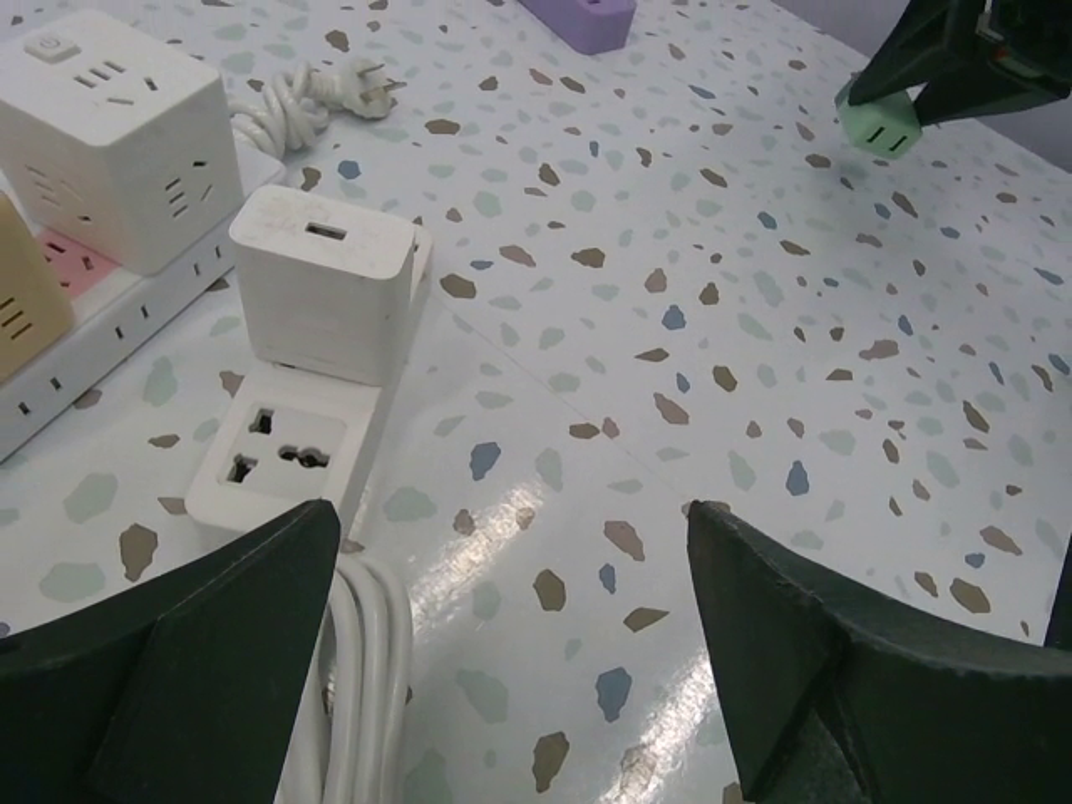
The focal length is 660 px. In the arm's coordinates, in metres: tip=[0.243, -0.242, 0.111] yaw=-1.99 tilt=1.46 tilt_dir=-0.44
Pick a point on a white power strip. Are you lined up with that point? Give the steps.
White power strip: pixel (121, 310)
Spot straight below the gripper: (468, 642)
Gap right in the picture ≈ -0.141 m
Gap up in the picture ≈ 0.107 m
Picture right, in the arm's axes = (cos(yaw), sin(yaw)) = (cos(-1.99), sin(-1.99)) = (-0.407, -0.913)
Picture up, in the arm's axes = (-sin(yaw), cos(yaw)) = (0.913, -0.407)
Move = gap right * picture right + gap up * picture up = -0.141 * (-0.407, -0.913) + 0.107 * (0.913, -0.407) = (0.155, 0.085) m
New position = tip + move = (0.243, -0.242) + (0.155, 0.085) = (0.398, -0.157) m
Length of the move = sqrt(0.155^2 + 0.085^2) = 0.177 m
Lined up (within 0.02 m)? 0.177 >= 0.02, so no
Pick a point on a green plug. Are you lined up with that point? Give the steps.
Green plug: pixel (883, 126)
Spot straight below the gripper: (468, 642)
Gap right in the picture ≈ 0.227 m
Gap up in the picture ≈ 0.298 m
Picture right, in the arm's axes = (cos(yaw), sin(yaw)) = (cos(-1.99), sin(-1.99)) = (-0.407, -0.913)
Picture up, in the arm's axes = (-sin(yaw), cos(yaw)) = (0.913, -0.407)
Move = gap right * picture right + gap up * picture up = 0.227 * (-0.407, -0.913) + 0.298 * (0.913, -0.407) = (0.180, -0.329) m
New position = tip + move = (0.243, -0.242) + (0.180, -0.329) = (0.423, -0.571) m
Length of the move = sqrt(0.180^2 + (-0.329)^2) = 0.375 m
Lined up (within 0.02 m)? 0.375 >= 0.02, so no
